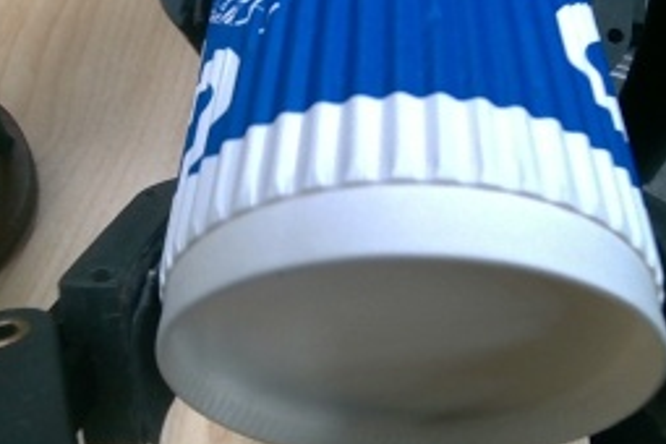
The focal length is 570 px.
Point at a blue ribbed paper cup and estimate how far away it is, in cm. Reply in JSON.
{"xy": [413, 267], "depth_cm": 5.5}
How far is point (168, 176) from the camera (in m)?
0.23
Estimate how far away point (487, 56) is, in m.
0.06
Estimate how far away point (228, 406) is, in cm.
8.0
